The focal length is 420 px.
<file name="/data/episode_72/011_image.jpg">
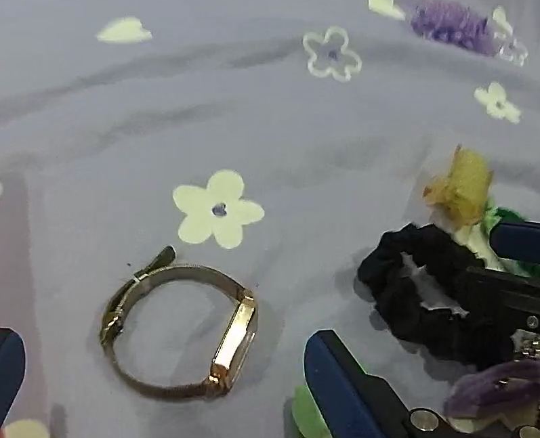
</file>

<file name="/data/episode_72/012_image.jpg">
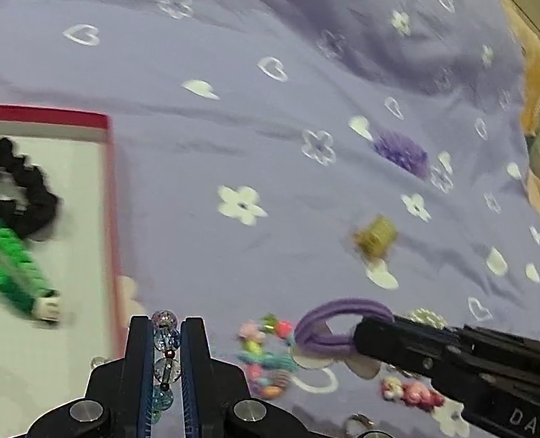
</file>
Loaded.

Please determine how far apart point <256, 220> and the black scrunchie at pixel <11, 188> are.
0.199 m
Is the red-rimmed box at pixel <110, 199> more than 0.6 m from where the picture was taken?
nope
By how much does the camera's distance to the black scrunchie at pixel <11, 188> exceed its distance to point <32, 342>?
0.057 m
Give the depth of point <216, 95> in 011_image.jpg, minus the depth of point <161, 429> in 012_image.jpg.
0.035 m
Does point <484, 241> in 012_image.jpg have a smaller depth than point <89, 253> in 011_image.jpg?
nope
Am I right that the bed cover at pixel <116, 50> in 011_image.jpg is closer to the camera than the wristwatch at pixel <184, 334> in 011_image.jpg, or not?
nope
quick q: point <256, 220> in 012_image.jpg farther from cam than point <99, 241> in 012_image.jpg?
yep
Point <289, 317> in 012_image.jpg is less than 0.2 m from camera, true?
nope
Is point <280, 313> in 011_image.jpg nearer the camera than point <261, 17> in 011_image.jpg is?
yep
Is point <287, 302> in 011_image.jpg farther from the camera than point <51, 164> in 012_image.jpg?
nope
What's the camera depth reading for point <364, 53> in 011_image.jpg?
0.282 m
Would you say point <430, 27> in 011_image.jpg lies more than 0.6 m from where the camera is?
nope
